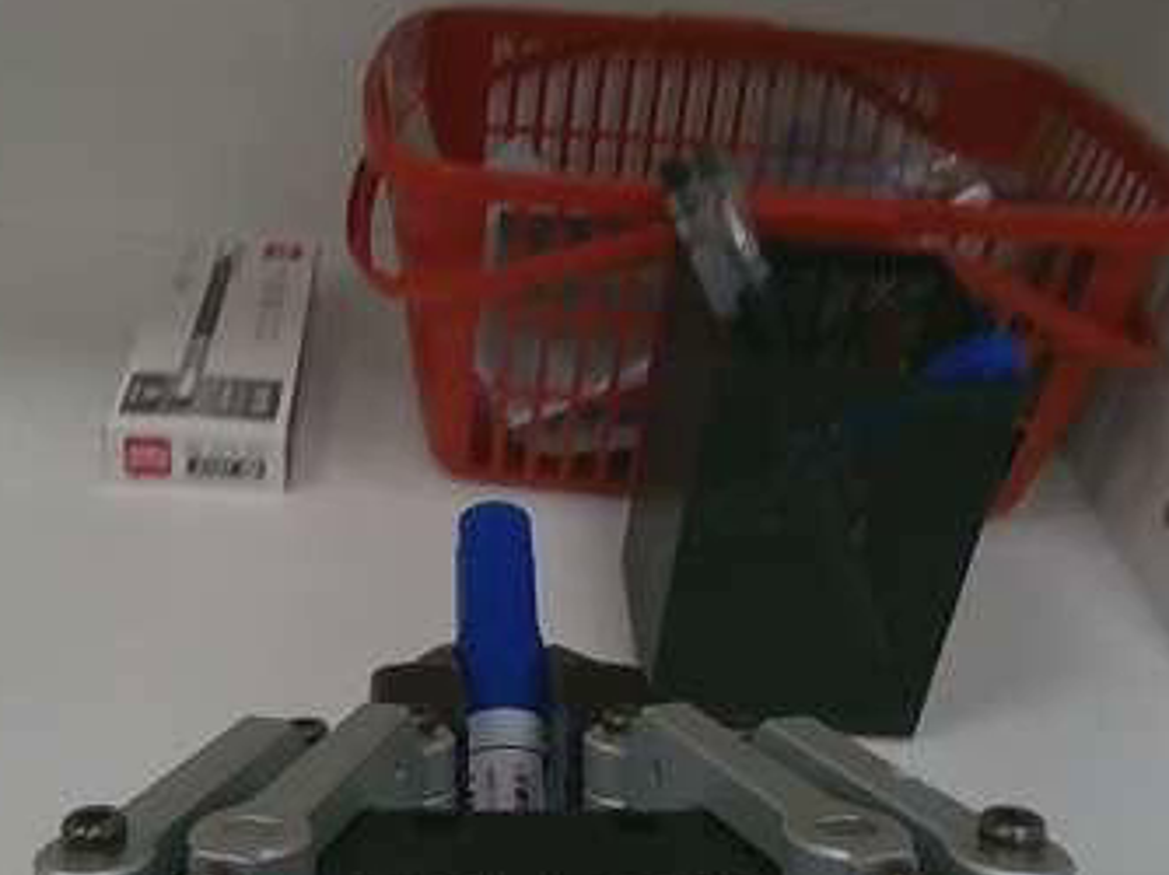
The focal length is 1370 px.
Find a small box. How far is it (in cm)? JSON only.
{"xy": [208, 393], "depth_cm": 44.2}
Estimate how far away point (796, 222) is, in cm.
36.3
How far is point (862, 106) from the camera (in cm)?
53.6
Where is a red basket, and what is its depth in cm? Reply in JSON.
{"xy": [526, 131], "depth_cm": 53.8}
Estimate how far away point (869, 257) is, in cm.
36.3
